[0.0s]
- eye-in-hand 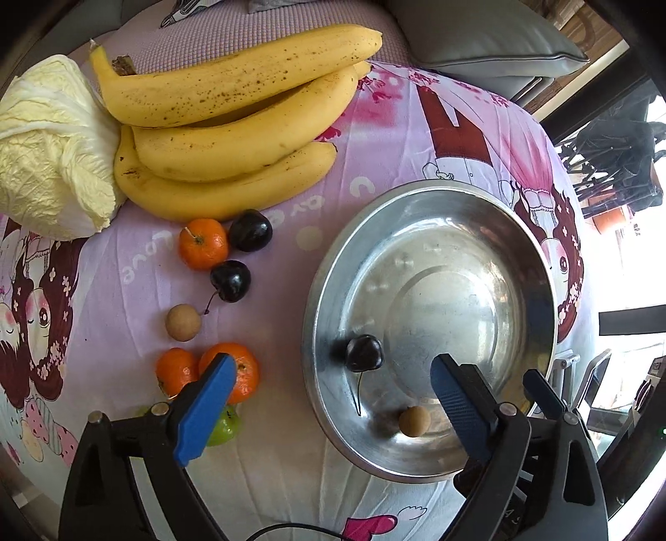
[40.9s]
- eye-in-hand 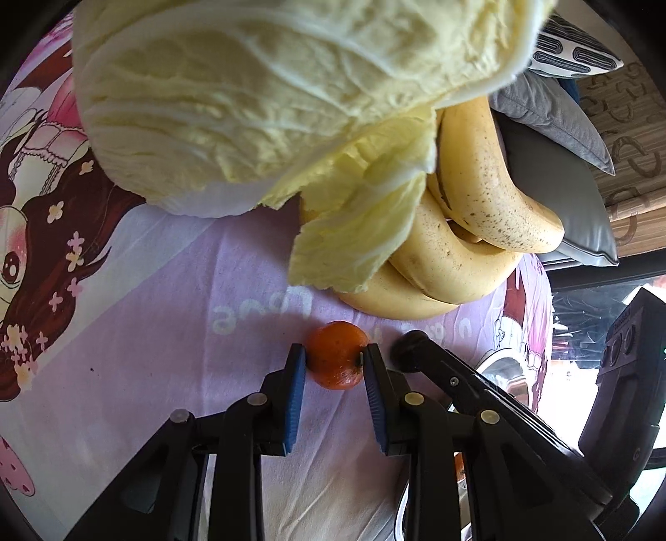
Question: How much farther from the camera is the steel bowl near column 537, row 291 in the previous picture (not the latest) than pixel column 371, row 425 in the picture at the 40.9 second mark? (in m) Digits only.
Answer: 0.053

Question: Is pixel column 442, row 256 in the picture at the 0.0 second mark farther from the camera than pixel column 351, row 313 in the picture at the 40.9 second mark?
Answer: Yes.

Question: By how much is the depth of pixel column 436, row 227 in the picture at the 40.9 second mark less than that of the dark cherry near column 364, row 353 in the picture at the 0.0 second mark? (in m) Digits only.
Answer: 0.076

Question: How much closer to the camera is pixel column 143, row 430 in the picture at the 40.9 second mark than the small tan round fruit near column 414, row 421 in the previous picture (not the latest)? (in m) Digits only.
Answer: 0.085

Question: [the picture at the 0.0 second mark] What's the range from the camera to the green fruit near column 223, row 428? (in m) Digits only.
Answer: 0.138

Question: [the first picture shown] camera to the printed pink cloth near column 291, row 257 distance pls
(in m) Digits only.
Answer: 0.177

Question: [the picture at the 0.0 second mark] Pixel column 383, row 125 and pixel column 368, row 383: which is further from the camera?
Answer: pixel column 383, row 125

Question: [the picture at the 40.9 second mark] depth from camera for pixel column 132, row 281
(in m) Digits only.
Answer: 0.082

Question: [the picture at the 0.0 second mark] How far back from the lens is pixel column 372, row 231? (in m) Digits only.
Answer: 0.166

